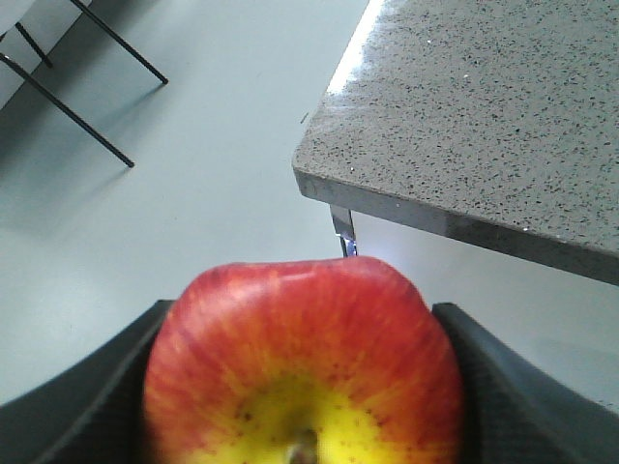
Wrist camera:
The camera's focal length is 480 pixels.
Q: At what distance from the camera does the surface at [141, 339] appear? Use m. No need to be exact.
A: about 0.1 m
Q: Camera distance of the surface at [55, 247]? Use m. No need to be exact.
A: about 1.4 m
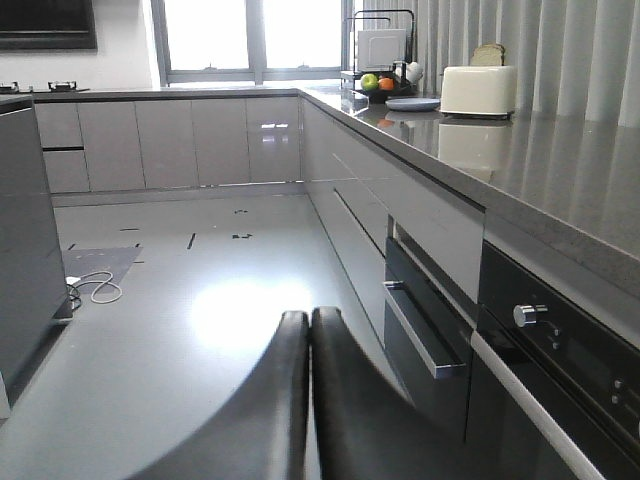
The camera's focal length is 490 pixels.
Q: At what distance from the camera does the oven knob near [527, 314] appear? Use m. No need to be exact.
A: about 0.7 m
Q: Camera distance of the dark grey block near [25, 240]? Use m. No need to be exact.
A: about 1.7 m
